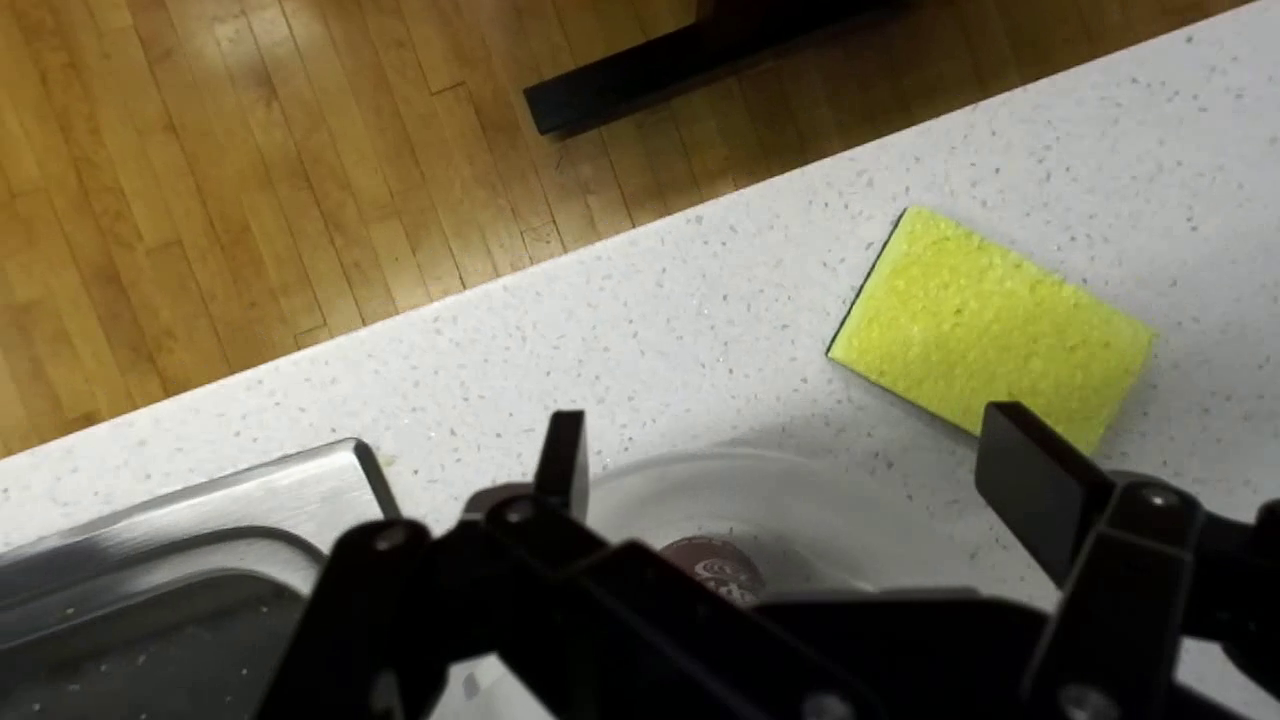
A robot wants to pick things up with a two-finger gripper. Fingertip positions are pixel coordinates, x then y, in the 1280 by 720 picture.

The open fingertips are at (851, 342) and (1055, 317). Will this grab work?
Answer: No

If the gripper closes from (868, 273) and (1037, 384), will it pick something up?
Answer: No

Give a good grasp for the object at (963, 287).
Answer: [[925, 435], [1029, 247]]

